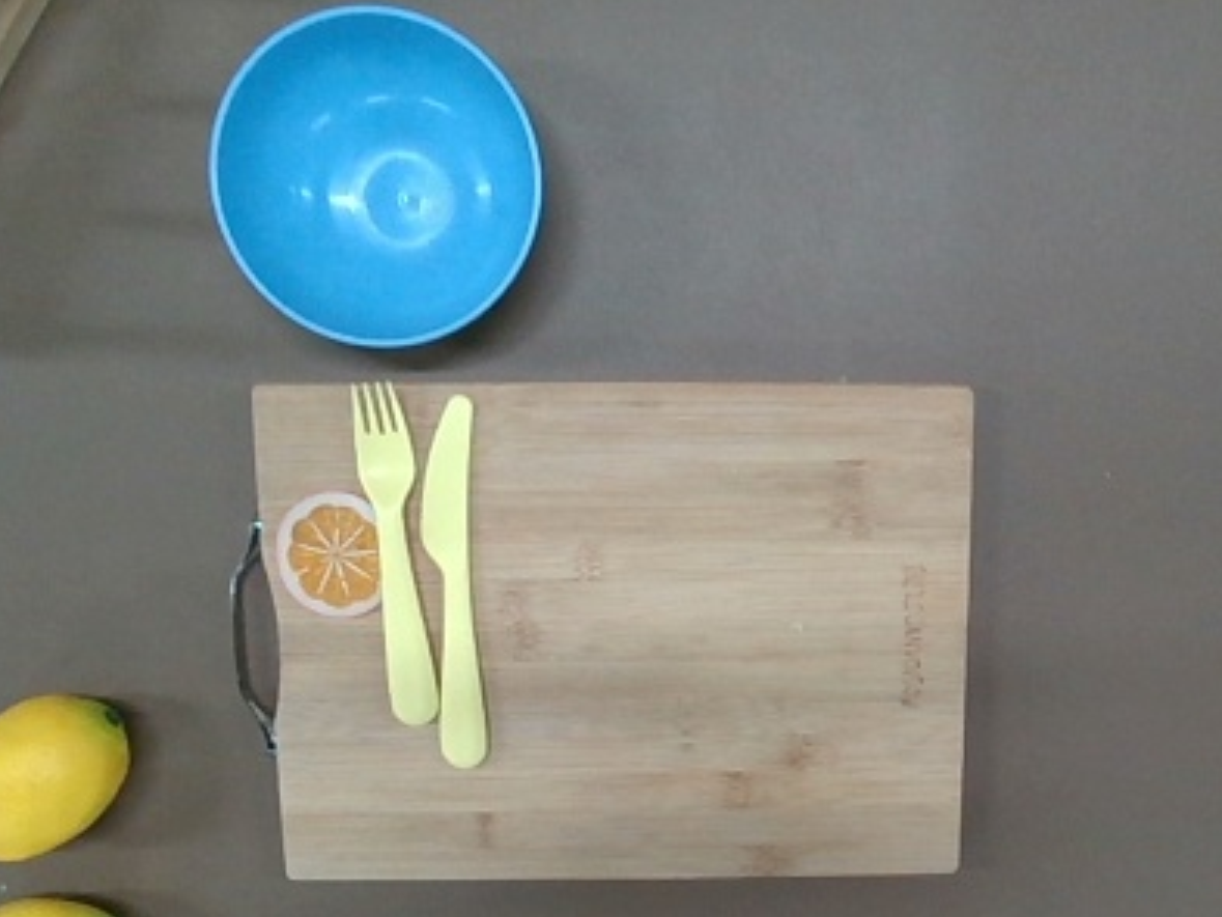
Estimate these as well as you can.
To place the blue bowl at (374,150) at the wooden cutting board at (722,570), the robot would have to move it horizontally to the right in the image.
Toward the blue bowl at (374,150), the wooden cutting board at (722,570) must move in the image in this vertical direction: up.
